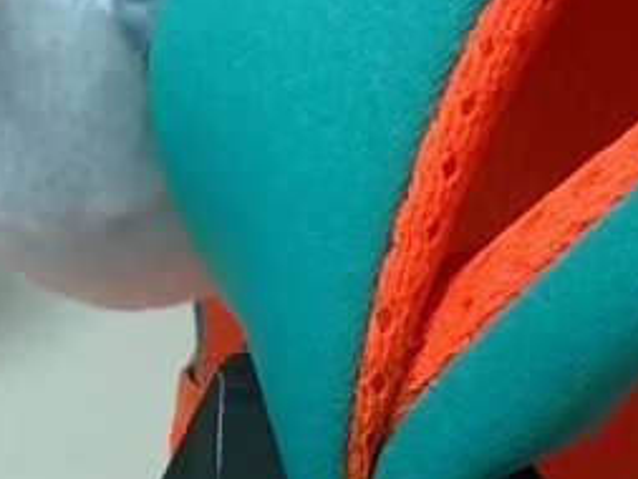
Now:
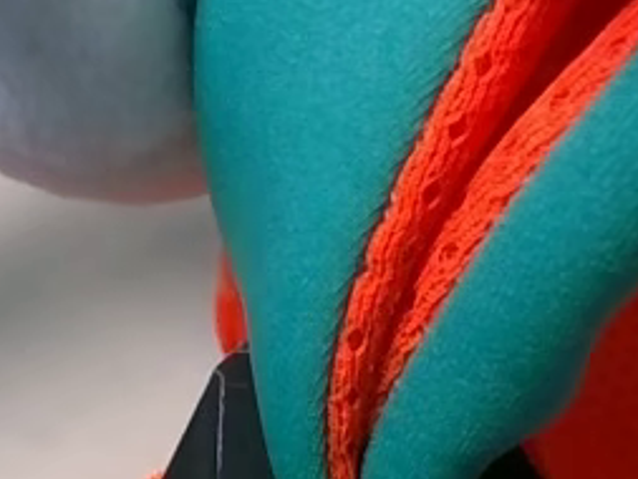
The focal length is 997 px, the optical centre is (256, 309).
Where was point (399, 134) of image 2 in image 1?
moved
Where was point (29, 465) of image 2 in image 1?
out of view
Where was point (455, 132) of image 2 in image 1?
moved
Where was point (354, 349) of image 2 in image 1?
moved
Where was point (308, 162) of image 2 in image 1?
moved
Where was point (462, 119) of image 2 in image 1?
moved
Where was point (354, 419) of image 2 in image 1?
moved
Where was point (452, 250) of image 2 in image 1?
moved
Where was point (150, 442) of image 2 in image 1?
out of view
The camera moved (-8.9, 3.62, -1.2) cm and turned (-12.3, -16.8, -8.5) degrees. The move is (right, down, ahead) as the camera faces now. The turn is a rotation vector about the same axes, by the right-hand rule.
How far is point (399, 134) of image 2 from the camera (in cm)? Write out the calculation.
In image 1: it moved, so can't triangulate
Depth by eye ≈ 8.3 cm
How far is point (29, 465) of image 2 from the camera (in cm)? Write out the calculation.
In image 1: out of view, so can't triangulate
Depth by eye ≈ 31.5 cm
